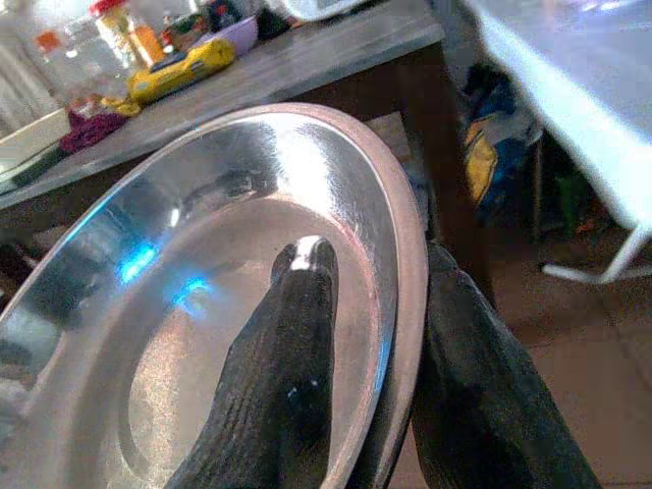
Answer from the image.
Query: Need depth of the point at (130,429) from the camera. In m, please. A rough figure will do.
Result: Around 0.15 meters.
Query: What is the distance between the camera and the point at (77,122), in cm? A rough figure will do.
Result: It's about 85 centimeters away.
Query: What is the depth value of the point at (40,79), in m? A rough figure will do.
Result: 1.27 meters.
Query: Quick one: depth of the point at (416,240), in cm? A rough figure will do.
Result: Close to 8 centimeters.
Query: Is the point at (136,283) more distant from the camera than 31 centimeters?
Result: No
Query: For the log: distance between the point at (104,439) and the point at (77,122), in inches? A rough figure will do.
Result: I get 35 inches.
